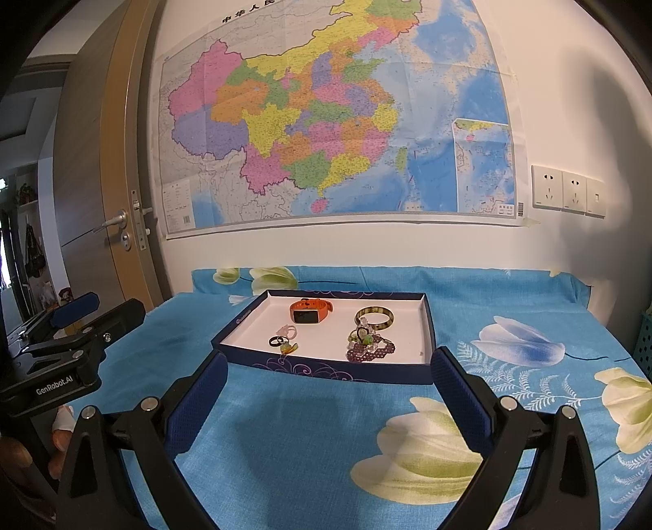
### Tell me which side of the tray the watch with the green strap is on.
The watch's strap is orange, not green, and it's towards the left side of the tray.

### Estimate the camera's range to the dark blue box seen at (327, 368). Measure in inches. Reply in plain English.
I'd estimate 10.9 inches.

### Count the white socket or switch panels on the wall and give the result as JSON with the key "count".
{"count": 3}

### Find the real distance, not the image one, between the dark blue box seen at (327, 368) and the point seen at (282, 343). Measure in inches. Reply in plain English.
About 4.1 inches, straight-line.

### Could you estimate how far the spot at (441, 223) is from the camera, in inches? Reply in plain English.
Approximately 17.5 inches.

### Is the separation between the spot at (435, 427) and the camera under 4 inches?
No

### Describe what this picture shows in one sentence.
Black gripper jaws frame a shallow tray holding a watch and some jewellery on a blue floral cloth, with a colourful map on the wall behind and a door to the left.

